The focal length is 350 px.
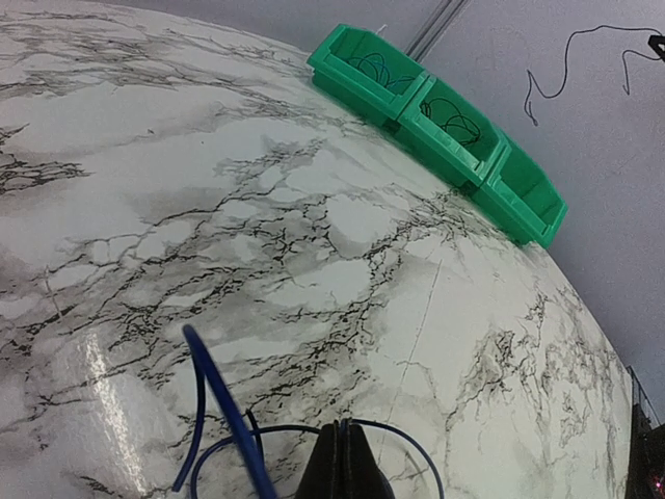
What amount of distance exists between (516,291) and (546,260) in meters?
0.187

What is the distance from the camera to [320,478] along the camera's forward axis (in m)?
0.064

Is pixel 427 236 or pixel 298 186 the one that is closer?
pixel 298 186

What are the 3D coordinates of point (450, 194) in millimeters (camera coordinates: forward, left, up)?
(376, -125, 69)

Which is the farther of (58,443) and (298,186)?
(298,186)

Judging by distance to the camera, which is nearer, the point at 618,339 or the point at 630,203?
the point at 630,203

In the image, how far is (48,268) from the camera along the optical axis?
102 mm

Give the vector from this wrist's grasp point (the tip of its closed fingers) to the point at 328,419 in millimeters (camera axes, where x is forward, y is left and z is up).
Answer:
(37, 5, -12)

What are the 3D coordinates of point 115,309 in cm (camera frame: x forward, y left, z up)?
(11.1, 8.2, -1.9)

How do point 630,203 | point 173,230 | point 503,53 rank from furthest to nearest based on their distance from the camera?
point 503,53 > point 630,203 > point 173,230

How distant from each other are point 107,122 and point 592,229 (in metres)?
0.635

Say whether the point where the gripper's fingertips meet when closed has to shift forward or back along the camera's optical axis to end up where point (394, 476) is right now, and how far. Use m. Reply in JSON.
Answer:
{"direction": "forward", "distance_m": 0.033}

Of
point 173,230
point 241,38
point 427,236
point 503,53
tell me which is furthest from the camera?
point 503,53

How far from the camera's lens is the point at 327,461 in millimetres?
71

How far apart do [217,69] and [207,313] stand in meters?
0.255

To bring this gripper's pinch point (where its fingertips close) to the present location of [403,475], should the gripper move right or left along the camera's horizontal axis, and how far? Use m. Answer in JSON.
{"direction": "right", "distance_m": 0.027}

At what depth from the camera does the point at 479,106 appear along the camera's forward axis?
58.5 centimetres

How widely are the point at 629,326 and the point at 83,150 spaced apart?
70.6 cm

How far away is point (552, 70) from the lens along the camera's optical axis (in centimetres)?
47.6

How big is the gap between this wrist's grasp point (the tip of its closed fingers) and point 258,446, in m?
0.036

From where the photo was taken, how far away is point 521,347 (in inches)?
9.82

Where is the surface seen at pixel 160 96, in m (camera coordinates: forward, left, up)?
(0.208, 0.126, 0.113)

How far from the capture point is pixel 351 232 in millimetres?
223

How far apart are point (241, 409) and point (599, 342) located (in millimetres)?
481

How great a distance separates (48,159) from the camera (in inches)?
5.02

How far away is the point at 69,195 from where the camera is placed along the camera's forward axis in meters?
0.124

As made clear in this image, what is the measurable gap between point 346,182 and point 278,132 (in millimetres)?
66
